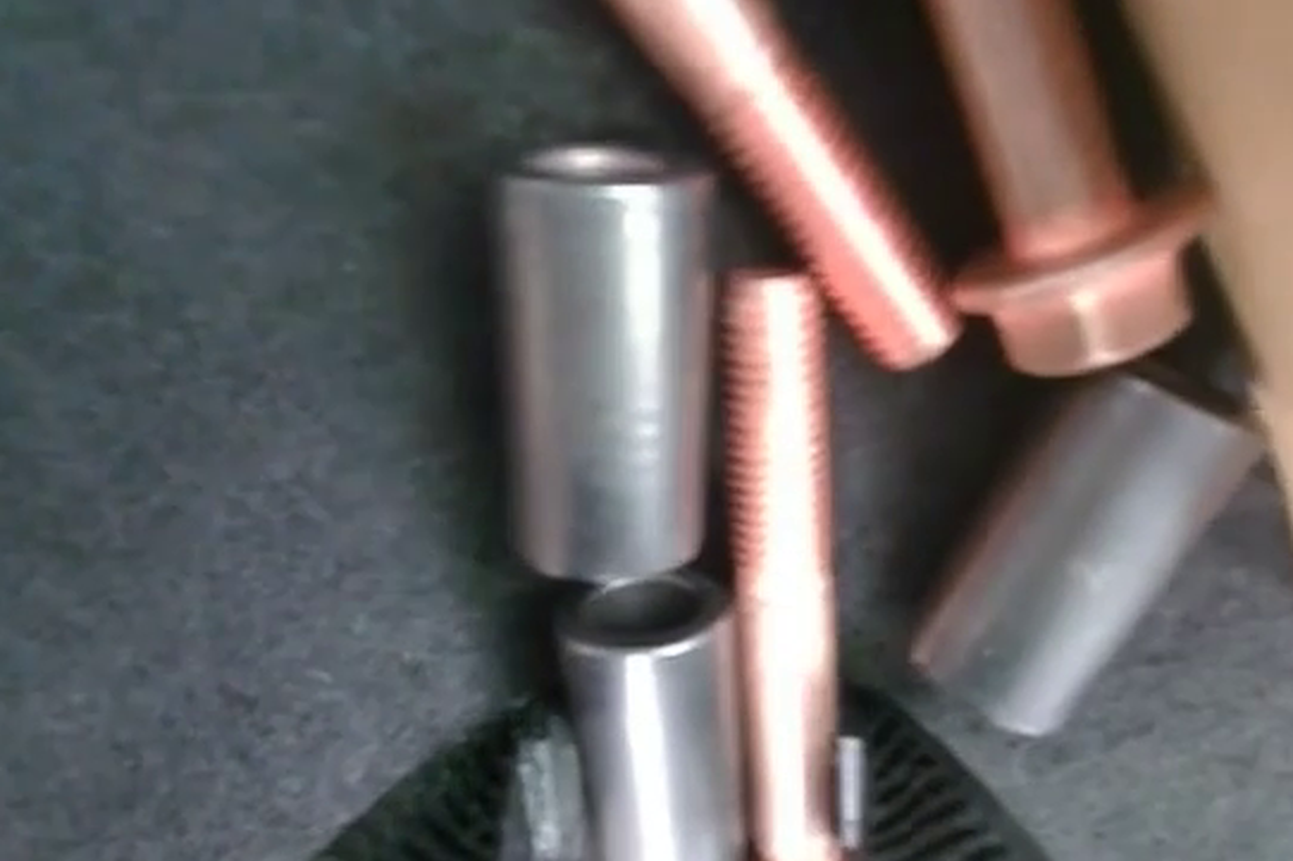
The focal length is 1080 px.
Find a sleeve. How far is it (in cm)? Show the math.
Position in the image: (662, 742)
Endpoints: (584, 751), (738, 742)
Apparent size = √((738 − 584)² + (751 − 742)²) = 154 px
Actual size ≈ 1.6 cm
Depth = focal length × actual size ÷ apparent size = 1080 × 1.6 ÷ 154 = 11.2 cm
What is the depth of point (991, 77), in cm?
8.8
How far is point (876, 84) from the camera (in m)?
0.095
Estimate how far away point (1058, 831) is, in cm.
13.2
